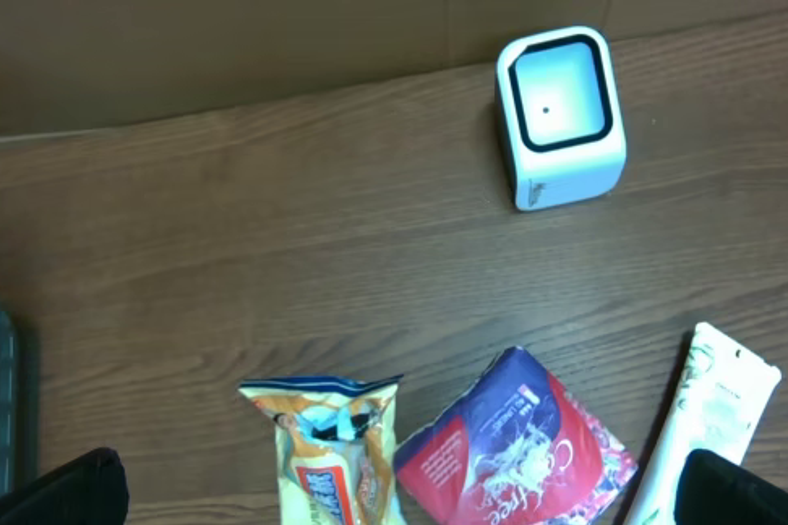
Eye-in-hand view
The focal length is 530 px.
the depth at the cream tube seen at (x=727, y=383) in cm? Just the number. -> 39.2
If the gripper were to line up with the cream tube seen at (x=727, y=383), would it shift left or right? -> right
